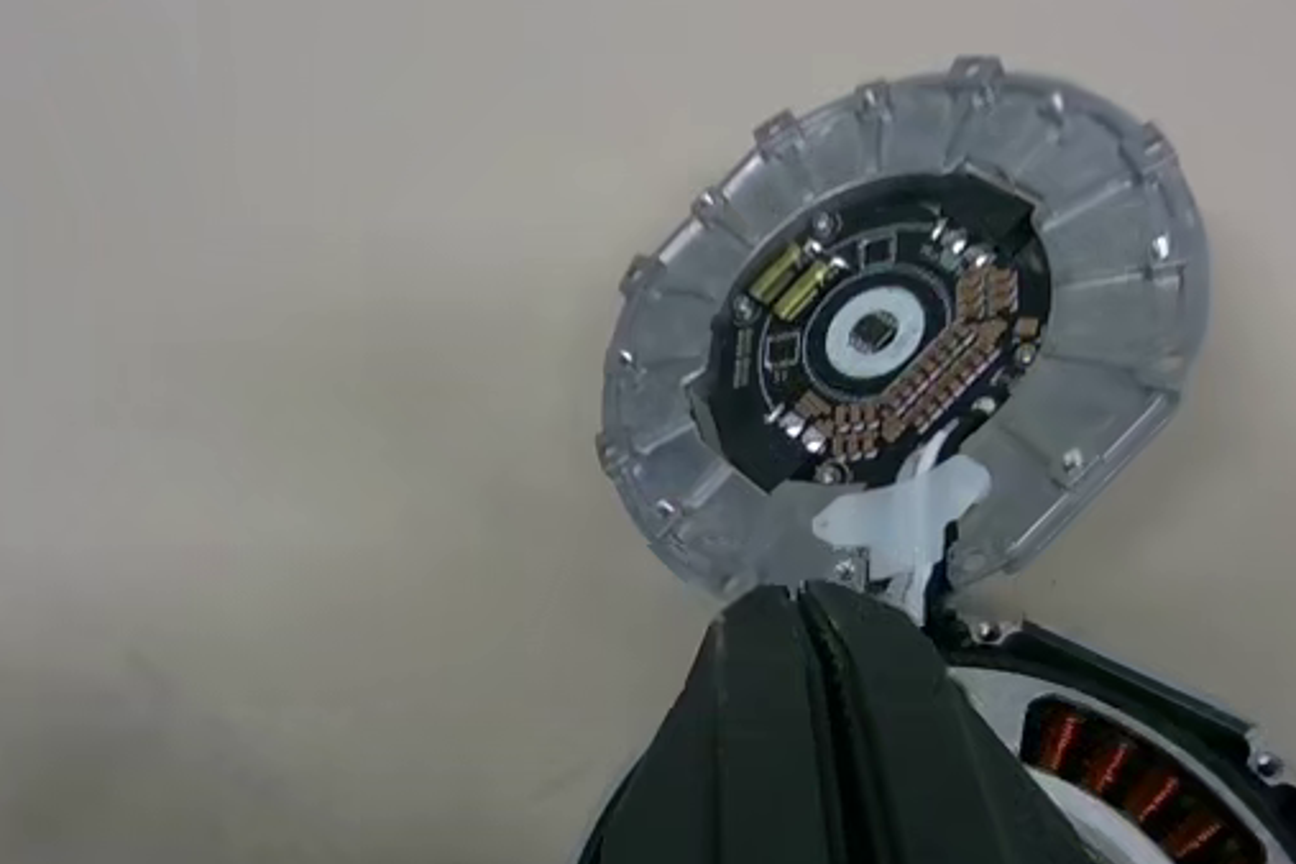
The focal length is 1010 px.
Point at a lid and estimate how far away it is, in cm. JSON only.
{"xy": [906, 338], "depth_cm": 13.5}
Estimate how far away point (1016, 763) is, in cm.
6.9
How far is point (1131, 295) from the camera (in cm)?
12.0
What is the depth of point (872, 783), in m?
0.065
